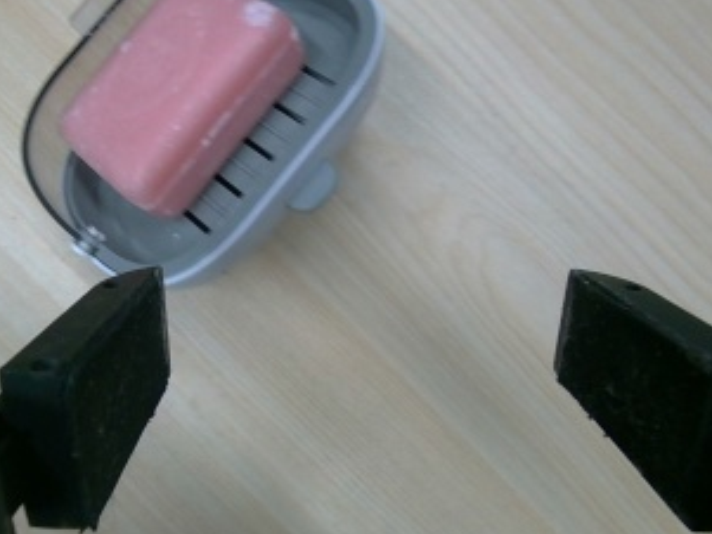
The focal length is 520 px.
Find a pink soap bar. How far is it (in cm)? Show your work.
Position in the image: (192, 79)
Edges: (124, 40), (241, 136)
Span in the image = √((241 − 124)² + (136 − 40)²) = 151 px
True span ≈ 5.0 cm
Depth = focal length × true span / span in the image = 520 × 5.0 / 151 = 17.2 cm
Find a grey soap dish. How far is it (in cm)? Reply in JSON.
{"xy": [275, 176], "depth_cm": 17.1}
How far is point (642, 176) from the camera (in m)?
0.227
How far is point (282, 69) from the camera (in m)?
0.170
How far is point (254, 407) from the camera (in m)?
0.220
